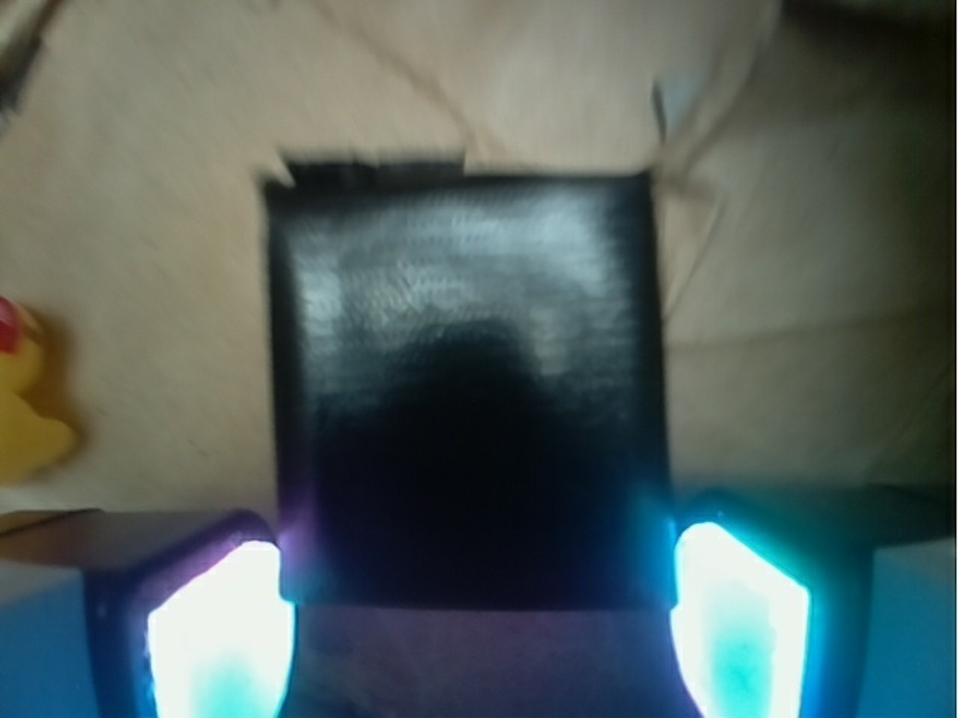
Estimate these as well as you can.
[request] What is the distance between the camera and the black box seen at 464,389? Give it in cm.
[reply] 7.6
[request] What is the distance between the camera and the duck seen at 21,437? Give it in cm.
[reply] 7.5
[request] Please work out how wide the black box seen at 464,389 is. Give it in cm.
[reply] 6.1
